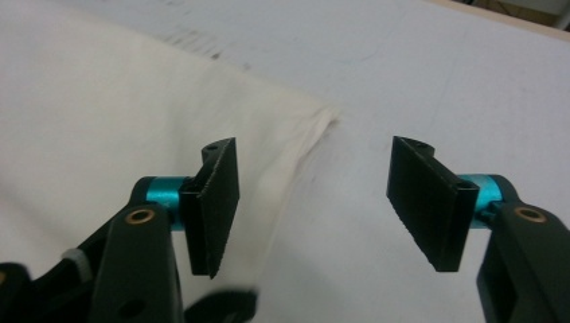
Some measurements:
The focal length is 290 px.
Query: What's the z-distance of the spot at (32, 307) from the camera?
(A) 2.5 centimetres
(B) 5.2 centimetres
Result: (B) 5.2 centimetres
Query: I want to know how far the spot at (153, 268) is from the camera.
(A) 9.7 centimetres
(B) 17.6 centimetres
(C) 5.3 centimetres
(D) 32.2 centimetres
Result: (C) 5.3 centimetres
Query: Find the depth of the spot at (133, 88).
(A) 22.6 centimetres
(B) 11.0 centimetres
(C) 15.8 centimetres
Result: (A) 22.6 centimetres
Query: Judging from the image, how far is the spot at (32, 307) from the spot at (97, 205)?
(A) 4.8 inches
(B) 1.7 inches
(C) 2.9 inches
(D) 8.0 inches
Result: (A) 4.8 inches
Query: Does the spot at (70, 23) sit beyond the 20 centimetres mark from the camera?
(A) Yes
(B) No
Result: (A) Yes
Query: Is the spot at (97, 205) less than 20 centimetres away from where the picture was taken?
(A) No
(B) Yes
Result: (B) Yes
